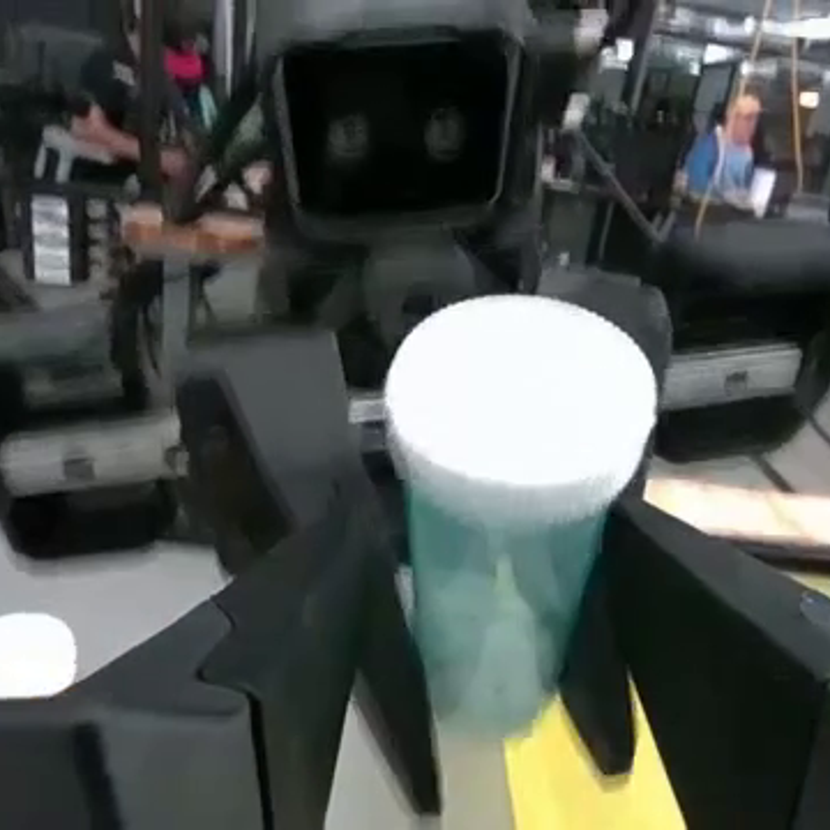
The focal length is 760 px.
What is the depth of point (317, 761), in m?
0.077
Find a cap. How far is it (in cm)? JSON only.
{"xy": [522, 404], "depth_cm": 7.3}
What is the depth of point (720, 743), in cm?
7.7
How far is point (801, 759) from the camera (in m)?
0.064
